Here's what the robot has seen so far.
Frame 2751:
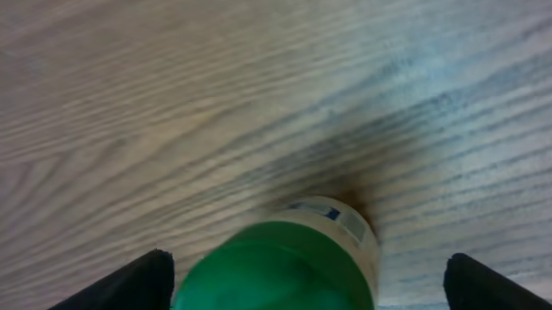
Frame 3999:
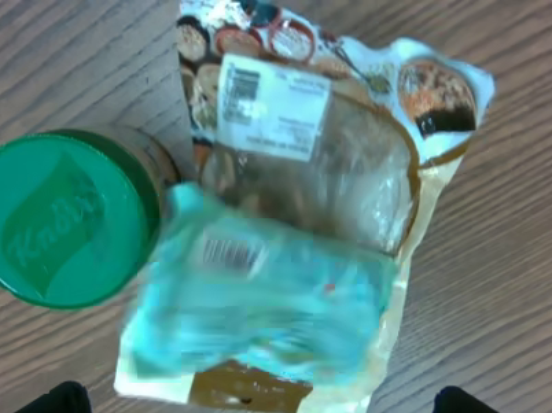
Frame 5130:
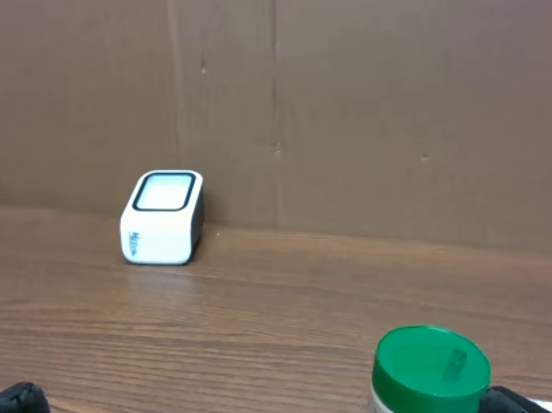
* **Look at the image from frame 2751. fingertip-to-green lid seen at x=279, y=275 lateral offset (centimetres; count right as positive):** -0.8
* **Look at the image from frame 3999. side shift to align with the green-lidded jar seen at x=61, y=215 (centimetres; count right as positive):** -7.3
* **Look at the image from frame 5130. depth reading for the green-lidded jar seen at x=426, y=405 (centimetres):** 24.0
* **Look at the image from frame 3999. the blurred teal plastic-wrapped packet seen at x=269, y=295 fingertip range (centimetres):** 9.4
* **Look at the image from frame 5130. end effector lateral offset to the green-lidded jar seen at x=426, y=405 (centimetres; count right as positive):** +8.7
